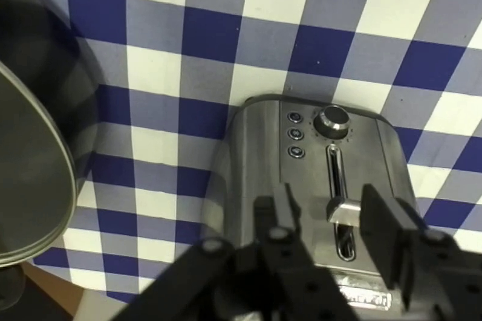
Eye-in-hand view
The round knob measures 3 cm across.
